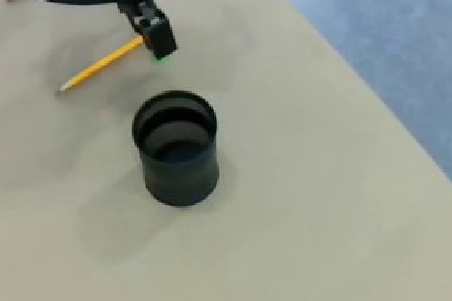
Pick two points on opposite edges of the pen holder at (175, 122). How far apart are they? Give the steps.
Physical size ≈ 11.8 cm
Edge pixels: (173, 91), (177, 205)
Size in pixels = √((177 - 173)² + (205 - 91)²) = 114 px
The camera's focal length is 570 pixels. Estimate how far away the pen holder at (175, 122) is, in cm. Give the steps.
Depth = focal length × physical size / size in pixels = 570 × 11.8 / 114 = 59.0 cm
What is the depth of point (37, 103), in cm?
66.6
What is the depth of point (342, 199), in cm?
61.2
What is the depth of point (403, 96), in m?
1.805
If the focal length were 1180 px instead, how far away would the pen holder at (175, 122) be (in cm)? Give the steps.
Depth = focal length × physical size / size in pixels = 1180 × 11.8 / 114 = 122.1 cm
